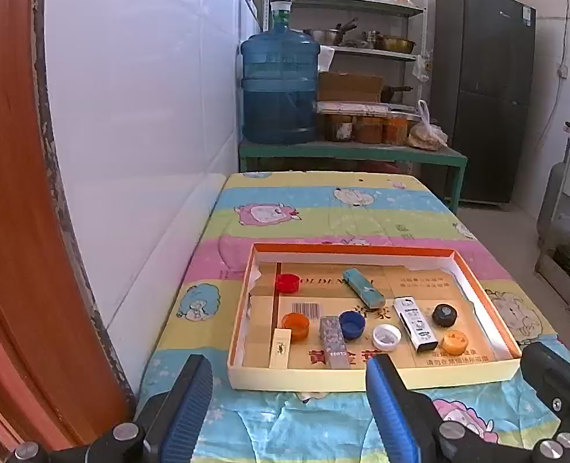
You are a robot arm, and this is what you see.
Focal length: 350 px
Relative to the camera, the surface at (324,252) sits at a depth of 49.2 cm.
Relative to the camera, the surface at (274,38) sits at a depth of 102.4 cm.
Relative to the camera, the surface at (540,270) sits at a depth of 141.2 cm.
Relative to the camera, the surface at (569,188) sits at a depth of 120.1 cm.
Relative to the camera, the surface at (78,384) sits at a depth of 21.4 cm.
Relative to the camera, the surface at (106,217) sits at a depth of 27.4 cm.
